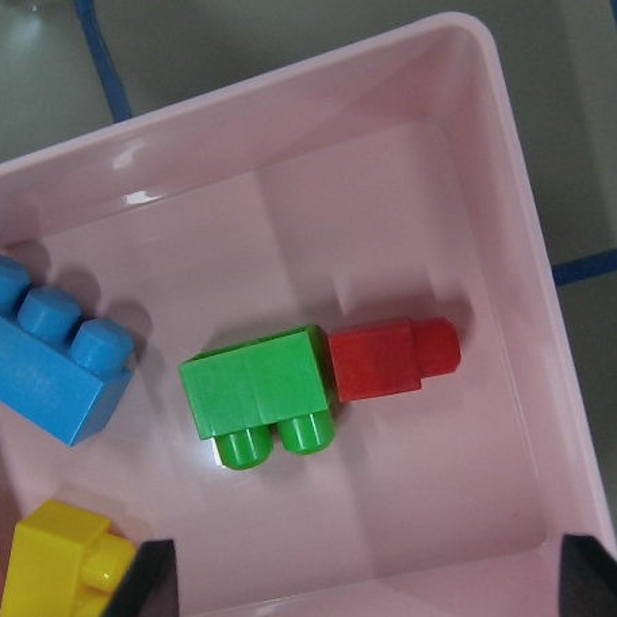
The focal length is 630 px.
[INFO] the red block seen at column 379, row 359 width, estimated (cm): 3.2
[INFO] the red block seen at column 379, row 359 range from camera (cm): 28.0
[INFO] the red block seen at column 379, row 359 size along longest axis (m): 0.058
